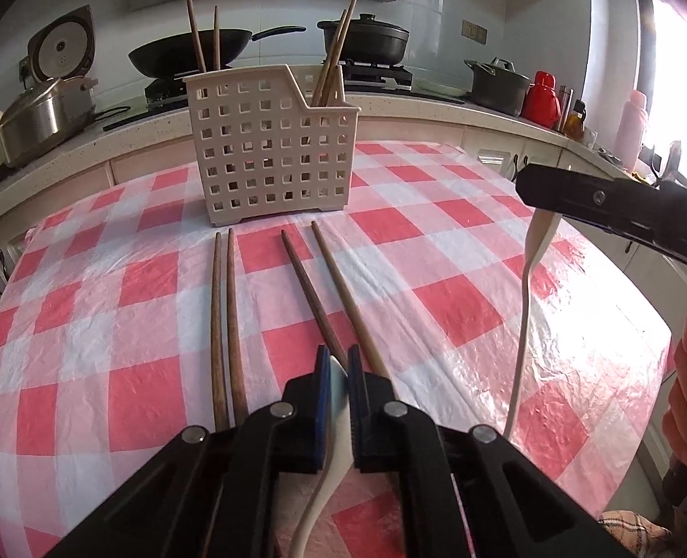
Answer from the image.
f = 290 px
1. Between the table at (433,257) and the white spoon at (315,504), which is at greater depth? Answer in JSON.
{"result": "table"}
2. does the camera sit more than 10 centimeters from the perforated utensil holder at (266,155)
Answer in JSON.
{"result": true}
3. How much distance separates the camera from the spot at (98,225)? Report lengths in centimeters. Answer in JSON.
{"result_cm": 26.3}
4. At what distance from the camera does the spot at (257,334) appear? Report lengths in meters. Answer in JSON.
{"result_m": 0.174}
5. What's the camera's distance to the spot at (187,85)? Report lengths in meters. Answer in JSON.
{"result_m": 0.162}
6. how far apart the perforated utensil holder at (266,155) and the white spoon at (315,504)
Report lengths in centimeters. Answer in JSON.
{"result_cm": 25.3}
